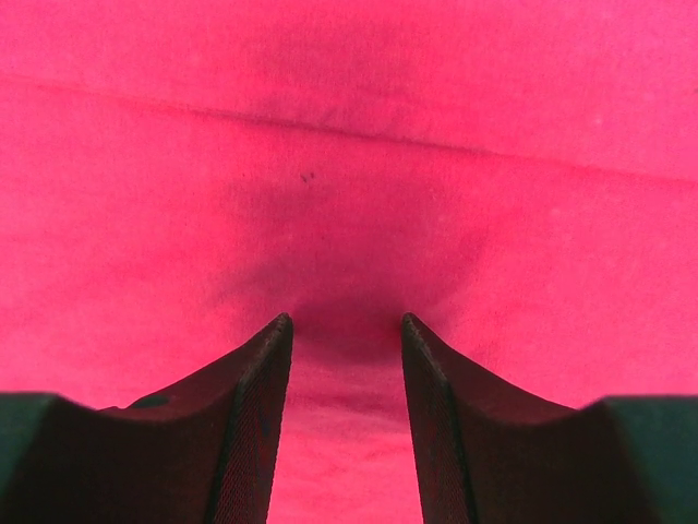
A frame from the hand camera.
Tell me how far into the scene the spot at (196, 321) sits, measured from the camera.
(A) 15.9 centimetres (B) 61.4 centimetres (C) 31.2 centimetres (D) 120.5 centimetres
A
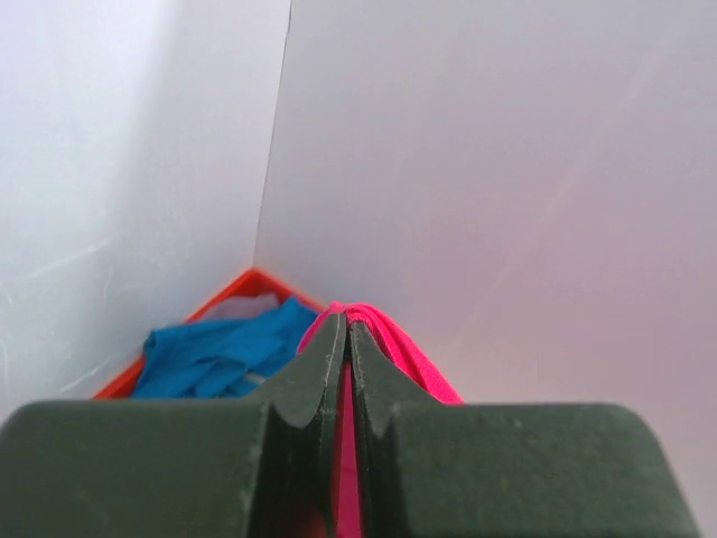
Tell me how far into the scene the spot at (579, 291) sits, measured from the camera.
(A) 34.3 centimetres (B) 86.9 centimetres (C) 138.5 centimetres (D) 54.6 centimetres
D
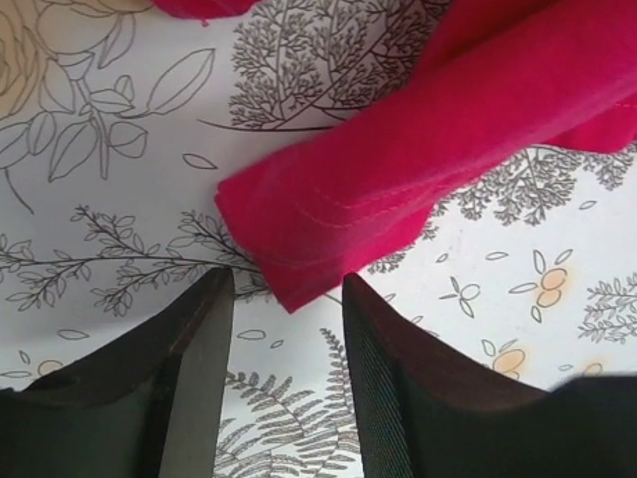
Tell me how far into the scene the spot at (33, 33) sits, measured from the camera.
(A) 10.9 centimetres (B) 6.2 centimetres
A
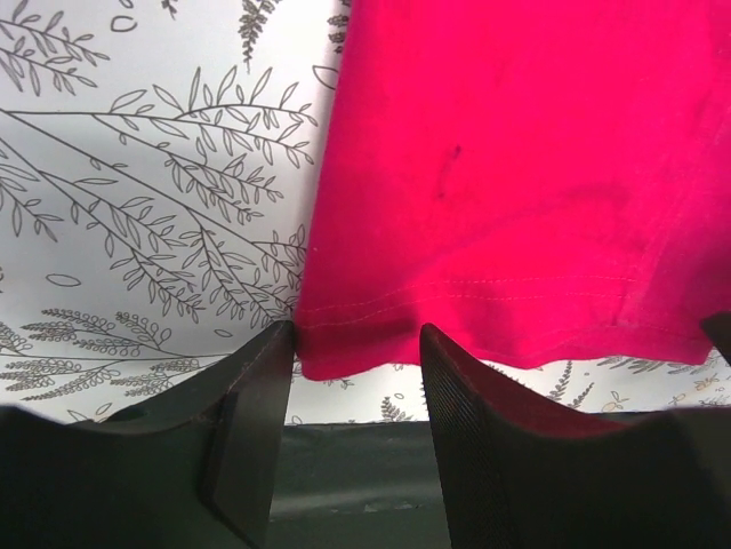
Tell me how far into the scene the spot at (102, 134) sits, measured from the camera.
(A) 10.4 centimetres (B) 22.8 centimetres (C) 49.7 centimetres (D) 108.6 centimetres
A
